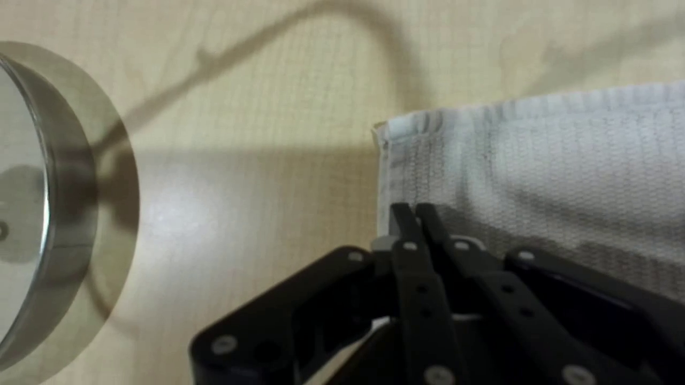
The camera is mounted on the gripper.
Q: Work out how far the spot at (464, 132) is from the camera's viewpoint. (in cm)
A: 18.0
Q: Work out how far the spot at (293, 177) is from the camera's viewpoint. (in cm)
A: 19.8
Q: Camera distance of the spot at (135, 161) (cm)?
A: 21.7
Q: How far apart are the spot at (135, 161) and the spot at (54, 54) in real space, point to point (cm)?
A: 8.7
